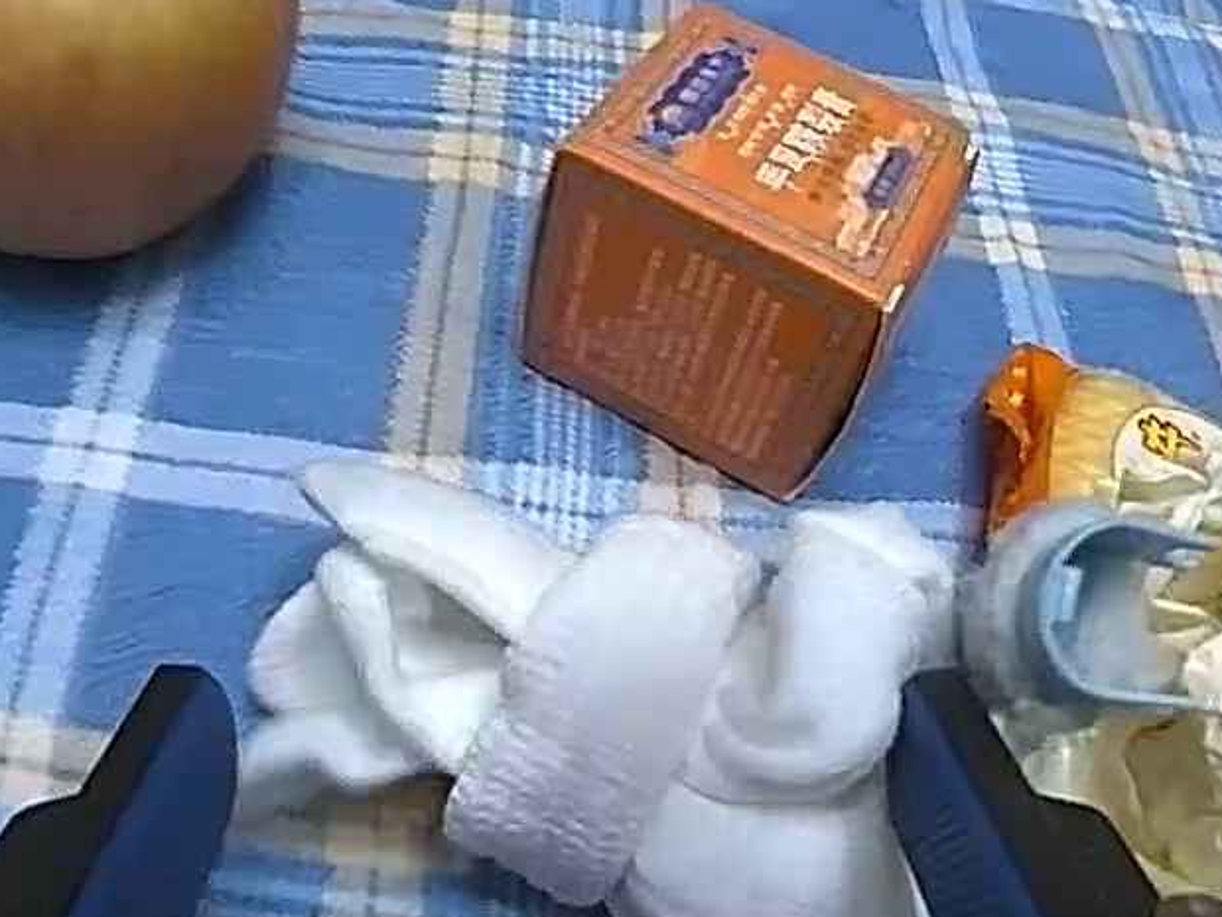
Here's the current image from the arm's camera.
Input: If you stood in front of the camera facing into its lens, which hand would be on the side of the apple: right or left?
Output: Right
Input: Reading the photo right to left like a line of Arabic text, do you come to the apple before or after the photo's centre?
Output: After
